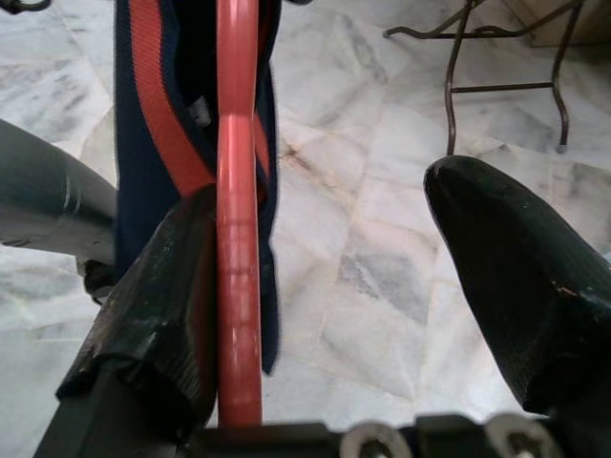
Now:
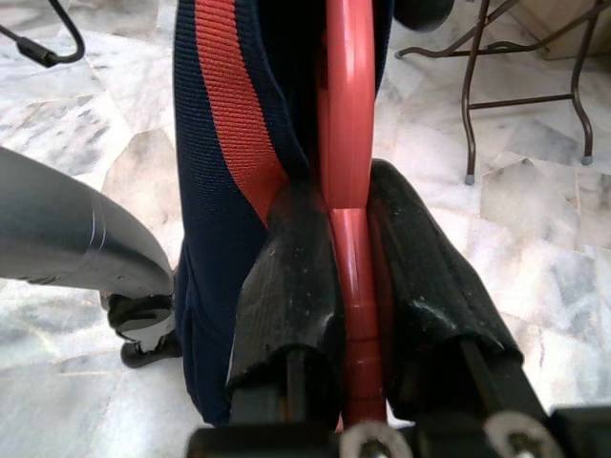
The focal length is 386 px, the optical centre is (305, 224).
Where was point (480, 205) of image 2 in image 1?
hidden
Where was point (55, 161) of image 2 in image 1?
[31, 127]
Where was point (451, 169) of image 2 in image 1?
[430, 151]
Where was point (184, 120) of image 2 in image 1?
moved
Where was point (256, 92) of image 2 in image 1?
moved
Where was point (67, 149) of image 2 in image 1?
[43, 115]
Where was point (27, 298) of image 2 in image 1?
[2, 264]
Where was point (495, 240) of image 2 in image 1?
hidden
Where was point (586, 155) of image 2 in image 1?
[561, 143]
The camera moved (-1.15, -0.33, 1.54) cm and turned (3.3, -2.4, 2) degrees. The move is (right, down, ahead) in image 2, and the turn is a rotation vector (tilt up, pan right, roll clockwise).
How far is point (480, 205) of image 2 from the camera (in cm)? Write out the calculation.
Match in image 1: hidden, so can't triangulate
Depth ≈ 110.0 cm
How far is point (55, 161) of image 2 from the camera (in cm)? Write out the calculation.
Match in image 1: (31, 127)
Lens distortion: small
Without the rotation = (31, 127) rotated by (-3.3, 2.4, -2) degrees = (55, 162)
Disparity in y = 162 - 161 = 1 px, too small to triangulate
Depth ≈ 100.2 cm
